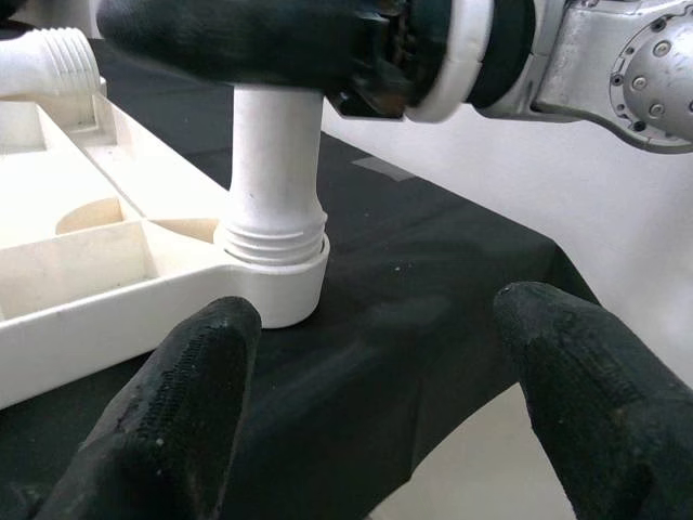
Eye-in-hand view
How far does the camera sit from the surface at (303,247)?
That's 8.4in.
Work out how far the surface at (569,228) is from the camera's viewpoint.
16.1in from the camera.
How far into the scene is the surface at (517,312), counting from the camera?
The depth is 3.5in.
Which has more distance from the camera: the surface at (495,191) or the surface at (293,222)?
The surface at (495,191), it's more distant.
